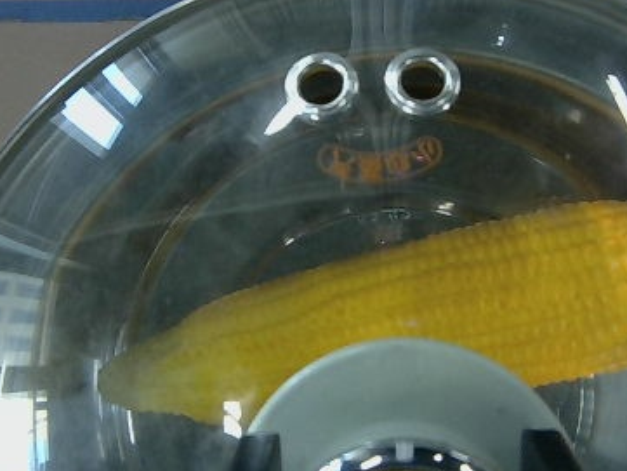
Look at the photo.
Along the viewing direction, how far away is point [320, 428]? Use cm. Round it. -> Approximately 15 cm.
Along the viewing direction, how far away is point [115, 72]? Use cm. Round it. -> Approximately 21 cm.
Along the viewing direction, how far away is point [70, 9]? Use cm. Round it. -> Approximately 33 cm.
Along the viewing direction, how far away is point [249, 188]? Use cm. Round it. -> Approximately 26 cm.
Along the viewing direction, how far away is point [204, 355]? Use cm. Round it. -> Approximately 24 cm.
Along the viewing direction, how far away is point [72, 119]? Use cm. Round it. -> Approximately 21 cm.
